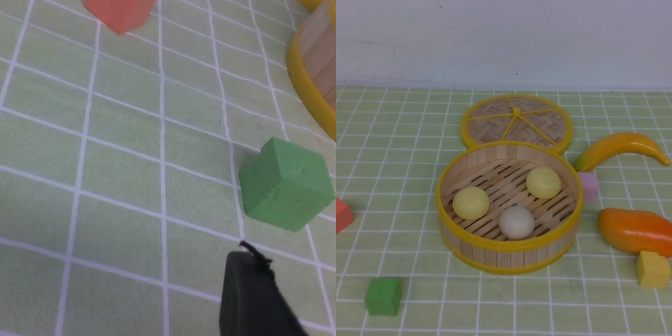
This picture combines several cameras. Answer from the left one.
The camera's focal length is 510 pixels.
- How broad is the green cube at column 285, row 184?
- 54 mm wide.
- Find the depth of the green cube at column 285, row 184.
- It's about 274 mm away.
